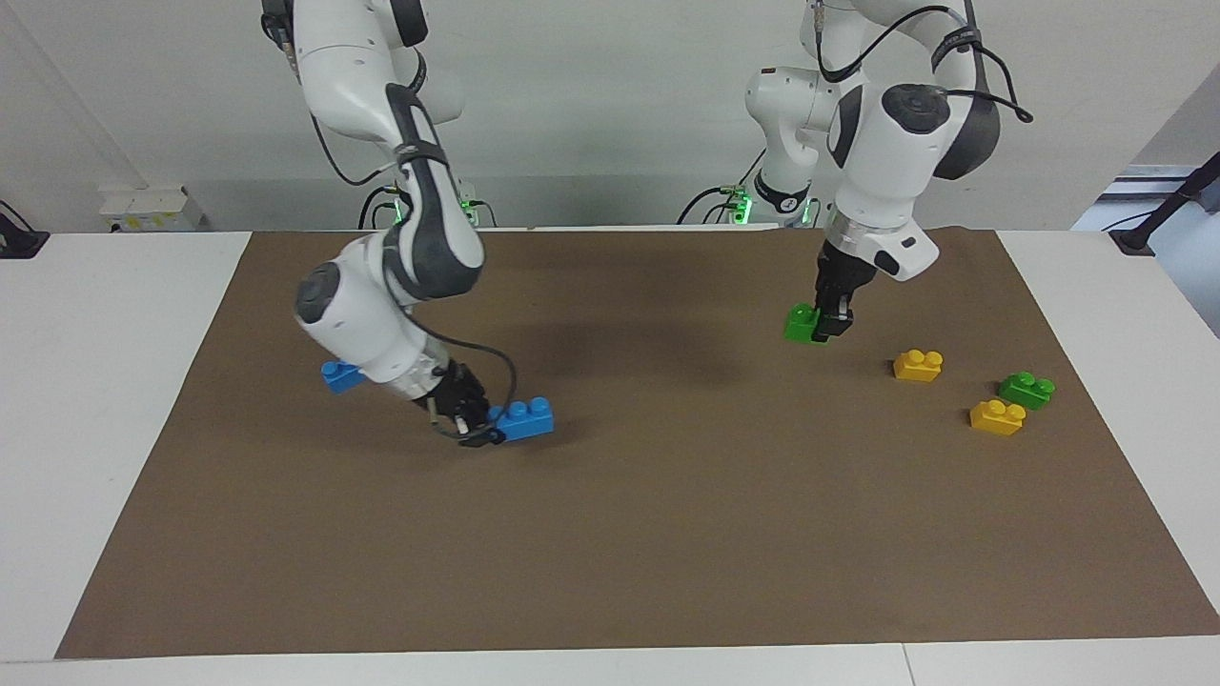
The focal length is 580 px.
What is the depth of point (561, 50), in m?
1.558
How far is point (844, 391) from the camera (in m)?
1.017
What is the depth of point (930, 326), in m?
1.106
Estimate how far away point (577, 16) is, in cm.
149.6
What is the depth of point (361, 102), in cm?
67.3
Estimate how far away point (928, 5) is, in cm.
71.3
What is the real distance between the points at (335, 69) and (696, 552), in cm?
78.7
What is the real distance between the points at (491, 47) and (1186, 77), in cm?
200.8
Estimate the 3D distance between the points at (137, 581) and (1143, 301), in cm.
181.5
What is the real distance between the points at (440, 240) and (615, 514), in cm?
48.8
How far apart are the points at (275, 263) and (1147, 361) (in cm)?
167.7
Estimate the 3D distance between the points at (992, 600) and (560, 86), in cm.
152.5
